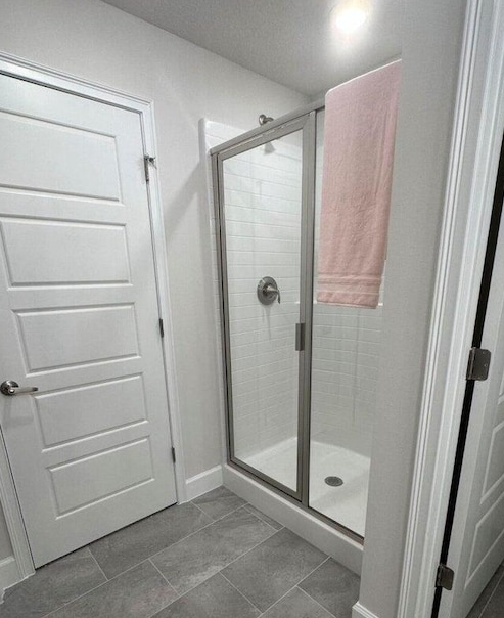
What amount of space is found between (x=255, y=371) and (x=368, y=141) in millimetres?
1489

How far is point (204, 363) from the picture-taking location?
2.02 m

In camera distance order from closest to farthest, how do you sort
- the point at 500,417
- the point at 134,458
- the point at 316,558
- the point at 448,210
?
the point at 448,210, the point at 500,417, the point at 316,558, the point at 134,458

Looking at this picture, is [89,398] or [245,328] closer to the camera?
[89,398]

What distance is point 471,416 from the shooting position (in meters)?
0.91

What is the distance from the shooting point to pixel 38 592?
4.43 feet

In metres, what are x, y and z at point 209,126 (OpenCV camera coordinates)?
(-0.23, -0.98, 1.91)

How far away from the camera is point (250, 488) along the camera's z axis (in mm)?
1904

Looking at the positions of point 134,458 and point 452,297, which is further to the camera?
point 134,458

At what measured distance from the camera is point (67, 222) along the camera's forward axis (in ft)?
4.98

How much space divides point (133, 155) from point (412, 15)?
49.6 inches

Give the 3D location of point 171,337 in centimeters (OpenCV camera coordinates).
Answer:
(-46, 17, 185)

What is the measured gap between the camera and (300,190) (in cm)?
168

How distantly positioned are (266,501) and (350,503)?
0.47 m

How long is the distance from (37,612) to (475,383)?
1.93 meters

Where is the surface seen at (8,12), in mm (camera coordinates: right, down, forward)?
(-928, -1112, 1379)

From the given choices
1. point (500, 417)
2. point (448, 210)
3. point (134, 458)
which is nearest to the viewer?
point (448, 210)

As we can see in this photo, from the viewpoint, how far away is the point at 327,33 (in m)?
1.81

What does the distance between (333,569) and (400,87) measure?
6.14ft

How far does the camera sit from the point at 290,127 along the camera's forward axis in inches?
61.2

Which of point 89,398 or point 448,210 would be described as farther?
point 89,398

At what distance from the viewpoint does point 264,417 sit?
7.37 feet

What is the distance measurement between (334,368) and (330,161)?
157cm
